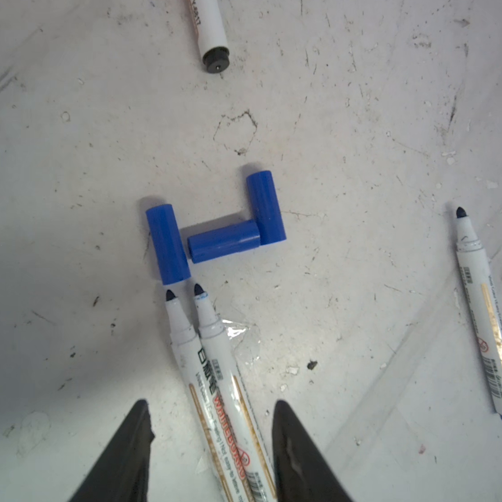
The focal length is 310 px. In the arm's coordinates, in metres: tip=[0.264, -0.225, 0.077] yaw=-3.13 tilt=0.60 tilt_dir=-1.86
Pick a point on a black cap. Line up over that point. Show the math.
Black cap: pixel (215, 59)
Where the gripper would land: (191, 374)
Error right in the picture ~ 0.010 m
Error up in the picture ~ 0.140 m
Picture right, in the arm's axes = (cos(yaw), sin(yaw)) = (cos(-3.13), sin(-3.13)) = (-1.000, -0.012)
Picture up, in the arm's axes = (-sin(yaw), cos(yaw)) = (0.012, -1.000)
Move = error right * picture right + error up * picture up = 0.010 * (-1.000, -0.012) + 0.140 * (0.012, -1.000) = (-0.008, -0.140) m
Goal = tip + move = (0.264, -0.225) + (-0.008, -0.140) = (0.256, -0.365) m
Distance to move = sqrt((-0.008)**2 + (-0.140)**2) = 0.140 m
Lined up before moving (within 0.02 m)? 0.140 >= 0.02, so no
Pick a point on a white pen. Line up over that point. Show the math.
White pen: pixel (480, 286)
Where the gripper would land: (191, 374)
Error right in the picture ~ 0.171 m
Error up in the picture ~ 0.037 m
Picture right, in the arm's axes = (cos(yaw), sin(yaw)) = (cos(-3.13), sin(-3.13)) = (-1.000, -0.012)
Picture up, in the arm's axes = (-sin(yaw), cos(yaw)) = (0.012, -1.000)
Move = error right * picture right + error up * picture up = 0.171 * (-1.000, -0.012) + 0.037 * (0.012, -1.000) = (-0.171, -0.039) m
Goal = tip + move = (0.264, -0.225) + (-0.171, -0.039) = (0.093, -0.264) m
Distance to move = sqrt((-0.171)**2 + (-0.039)**2) = 0.175 m
Lined up before moving (within 0.02 m)? 0.175 >= 0.02, so no
